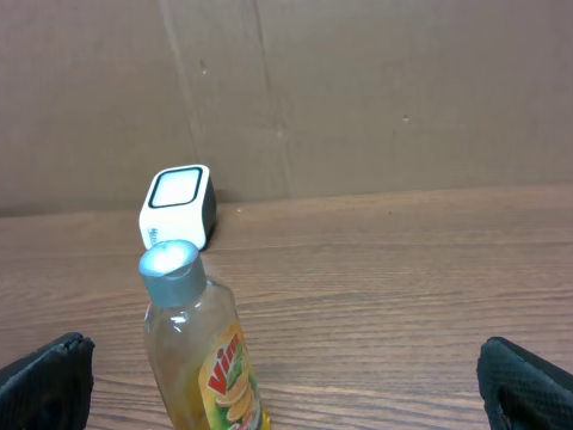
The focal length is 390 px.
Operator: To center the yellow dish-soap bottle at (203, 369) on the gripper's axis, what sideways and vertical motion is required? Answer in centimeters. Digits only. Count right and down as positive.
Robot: [-5.1, 9.7]
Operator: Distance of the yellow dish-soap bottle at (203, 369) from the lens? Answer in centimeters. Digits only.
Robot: 21.5
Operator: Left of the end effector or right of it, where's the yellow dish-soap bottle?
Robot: left
